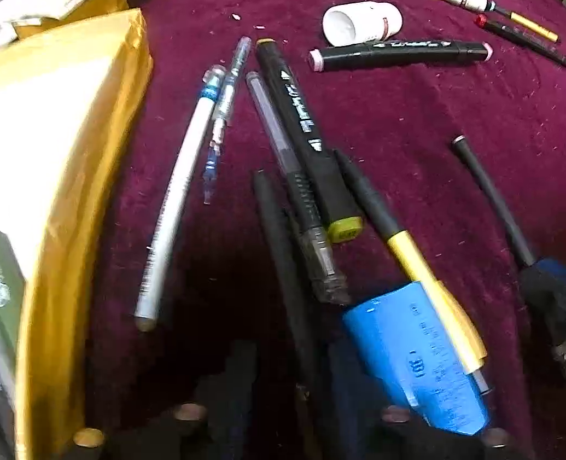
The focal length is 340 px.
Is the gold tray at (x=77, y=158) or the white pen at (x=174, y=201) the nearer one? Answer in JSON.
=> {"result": "gold tray"}
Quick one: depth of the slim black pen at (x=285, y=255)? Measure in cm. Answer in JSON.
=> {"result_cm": 13.5}
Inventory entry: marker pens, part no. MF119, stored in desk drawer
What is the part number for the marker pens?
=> MF119
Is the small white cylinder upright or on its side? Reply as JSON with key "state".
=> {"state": "on its side"}
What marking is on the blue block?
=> The blue block has small dark printed writing on it.
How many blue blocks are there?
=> There is one blue block.
